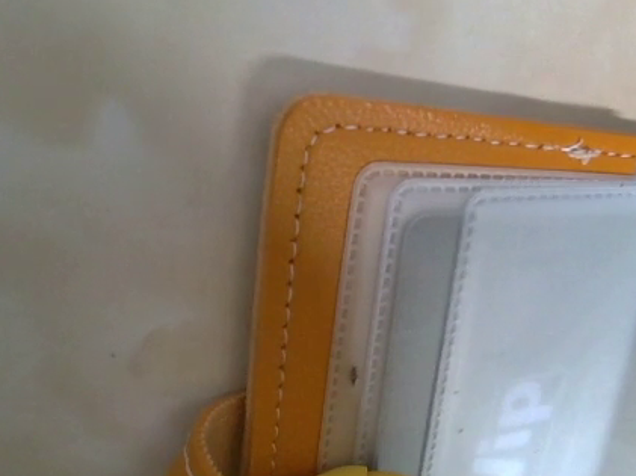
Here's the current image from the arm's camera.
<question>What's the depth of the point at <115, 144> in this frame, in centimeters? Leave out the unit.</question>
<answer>7</answer>
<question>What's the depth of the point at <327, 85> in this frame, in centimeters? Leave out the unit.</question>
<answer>7</answer>
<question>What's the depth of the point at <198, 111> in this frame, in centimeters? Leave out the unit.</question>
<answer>7</answer>
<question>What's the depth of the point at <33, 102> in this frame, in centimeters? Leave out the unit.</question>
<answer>6</answer>
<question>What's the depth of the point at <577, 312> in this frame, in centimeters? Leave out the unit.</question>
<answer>9</answer>
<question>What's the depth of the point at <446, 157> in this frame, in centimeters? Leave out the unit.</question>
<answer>8</answer>
